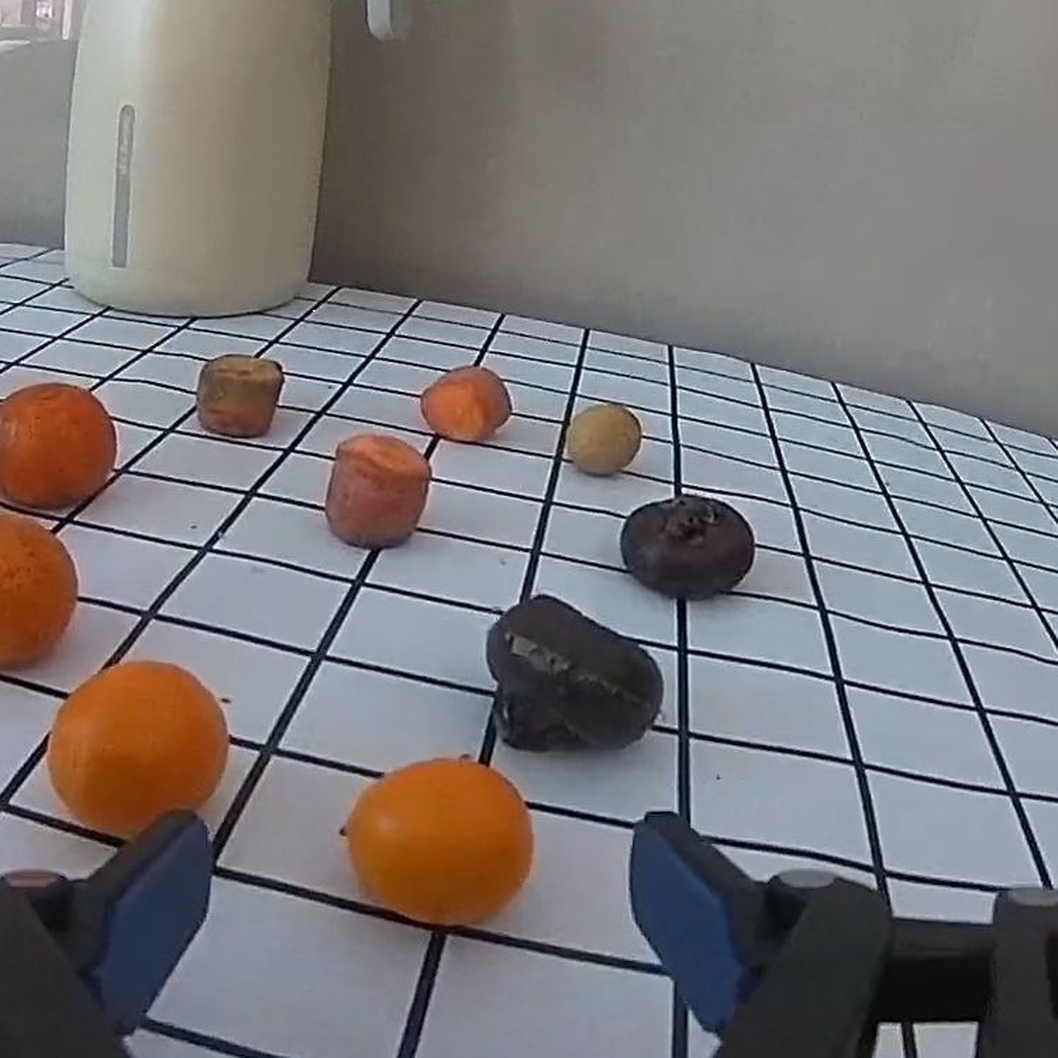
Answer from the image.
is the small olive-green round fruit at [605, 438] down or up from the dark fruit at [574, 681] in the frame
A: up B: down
A
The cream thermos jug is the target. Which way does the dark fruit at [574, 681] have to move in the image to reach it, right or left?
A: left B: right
A
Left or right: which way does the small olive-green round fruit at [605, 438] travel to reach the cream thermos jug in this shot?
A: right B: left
B
